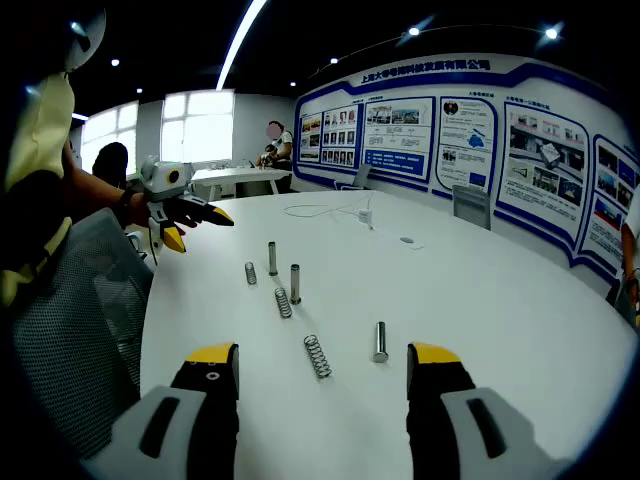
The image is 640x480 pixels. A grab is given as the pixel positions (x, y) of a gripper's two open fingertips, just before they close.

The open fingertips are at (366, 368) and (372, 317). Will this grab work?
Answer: No

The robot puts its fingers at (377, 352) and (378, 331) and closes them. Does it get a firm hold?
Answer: No

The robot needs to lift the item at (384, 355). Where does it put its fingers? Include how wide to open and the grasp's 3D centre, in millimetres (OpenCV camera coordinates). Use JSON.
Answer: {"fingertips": [[365, 341], [393, 342]], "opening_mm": 35, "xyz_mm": [66, 112, 227]}

